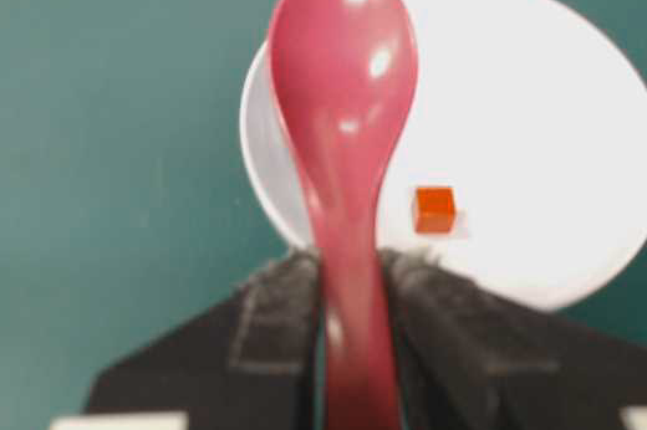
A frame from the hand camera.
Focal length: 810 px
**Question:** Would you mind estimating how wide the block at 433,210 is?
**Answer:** About 1.7 cm, judging by the image.

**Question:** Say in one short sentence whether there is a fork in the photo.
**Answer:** No, there is no fork in the photo.

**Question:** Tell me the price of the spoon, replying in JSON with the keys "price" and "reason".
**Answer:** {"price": null, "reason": "The photo doesn't show what the spoon costs, so I can't tell."}

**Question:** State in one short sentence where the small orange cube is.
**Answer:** The small orange cube is in the white bowl.

